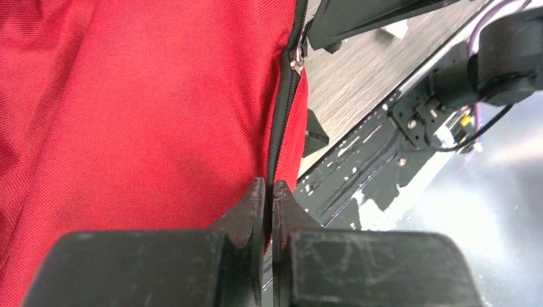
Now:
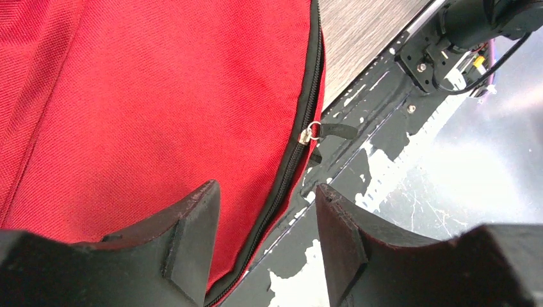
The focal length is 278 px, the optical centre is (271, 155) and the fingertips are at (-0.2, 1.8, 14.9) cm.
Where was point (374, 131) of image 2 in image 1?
[366, 181]
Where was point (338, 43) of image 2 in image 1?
[335, 97]
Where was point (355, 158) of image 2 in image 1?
[346, 207]
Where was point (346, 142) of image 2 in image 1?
[338, 190]
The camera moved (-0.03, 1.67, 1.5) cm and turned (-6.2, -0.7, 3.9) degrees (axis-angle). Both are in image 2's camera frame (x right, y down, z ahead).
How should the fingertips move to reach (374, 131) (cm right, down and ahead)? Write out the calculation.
Same point in image 1: (366, 181)
Lens distortion: small, but the parallax is too slight for a reliable depth
Estimated depth: about 34.1 cm
Right of the camera: about 12.8 cm
Down from the camera: about -3.0 cm
From the fingertips = (right, down, depth) - fingertips = (12.8, -3.0, 34.1) - (-0.2, 1.8, 14.9) = (13.0, -4.8, 19.2) cm
Between the fingers? no
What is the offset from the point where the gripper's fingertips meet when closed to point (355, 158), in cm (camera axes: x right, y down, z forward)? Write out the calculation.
Same point in image 1: (346, 207)
Lens distortion: small
With the camera's turn undone = (346, 207) rotated by (6.2, 0.7, -3.9) degrees = (351, 171)
Shift in y = 171 - 158 = 13 px
Pixels from centre = 171 - 155 = 16 px
Depth = (focal length * move down - pixels from centre * move ahead) / shift = (278 * 1.67 - 16 * 1.5) / 13 = (464.26 - 24) / 13 = 440.26 / 13 = 33.9 cm
Right of the camera = (x - centre x) * depth / focal length = (355 - 271) * 33.9 / 278 = 10.2 cm
Down from the camera = (y - centre y) * depth / focal length = (158 - 155) * 33.9 / 278 = 0.4 cm
From the fingertips = (right, down, depth) - fingertips = (10.2, 0.4, 33.9) - (-0.2, 1.8, 14.9) = (10.4, -1.4, 19.0) cm
Between the fingers? no
